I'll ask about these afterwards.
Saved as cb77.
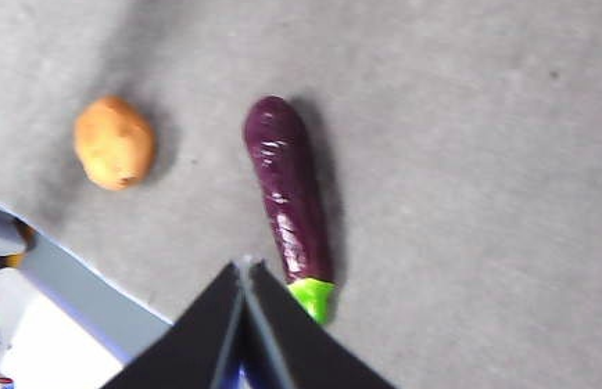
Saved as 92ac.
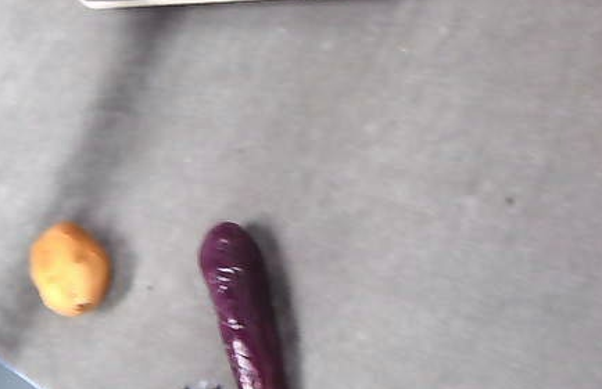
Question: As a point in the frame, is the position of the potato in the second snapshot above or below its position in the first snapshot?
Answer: below

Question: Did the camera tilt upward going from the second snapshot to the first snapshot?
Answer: no

